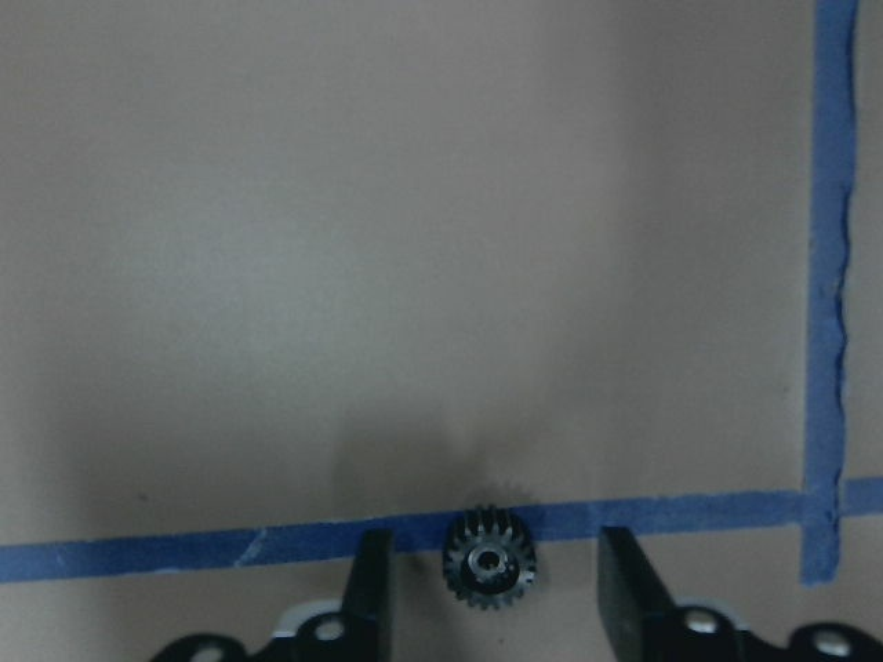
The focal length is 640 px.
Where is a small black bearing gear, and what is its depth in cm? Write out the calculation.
Position in the image: (489, 562)
Opposite edges: (489, 506), (489, 606)
Span in the image = 606 - 506 = 100 px
Real span ≈ 2.3 cm
Distance from the camera = focal length * real span / span in the image = 640 * 2.3 / 100 = 14.7 cm
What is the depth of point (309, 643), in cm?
10.7
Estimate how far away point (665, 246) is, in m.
0.145
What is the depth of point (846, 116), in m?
0.140
